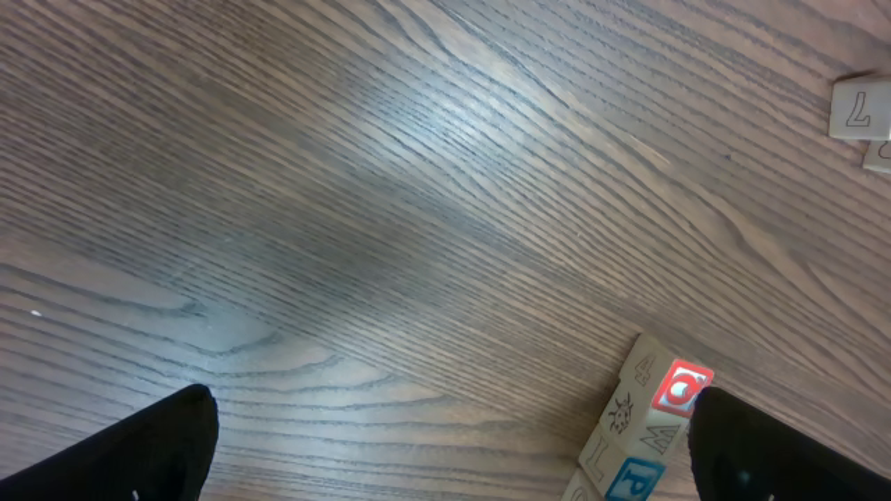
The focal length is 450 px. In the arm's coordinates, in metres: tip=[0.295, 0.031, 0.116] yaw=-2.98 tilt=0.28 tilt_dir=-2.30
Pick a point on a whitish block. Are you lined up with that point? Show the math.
Whitish block: at (861, 95)
Going straight down, the gripper lands at: (387, 250)
Error right in the image: about 0.241 m
Error up in the image: about 0.074 m
Image right, in the arm's axes = (cos(yaw), sin(yaw)) = (cos(-2.98), sin(-2.98)) = (-0.987, -0.161)
Image up, in the arm's axes = (-sin(yaw), cos(yaw)) = (0.161, -0.987)
Move = error right * image right + error up * image up = 0.241 * (-0.987, -0.161) + 0.074 * (0.161, -0.987) = (-0.226, -0.112) m
Target = tip + move = (0.295, 0.031) + (-0.226, -0.112) = (0.069, -0.081) m
Length of the move = sqrt((-0.226)^2 + (-0.112)^2) = 0.252 m
Lined up (within 0.02 m)? 0.252 >= 0.02, so no
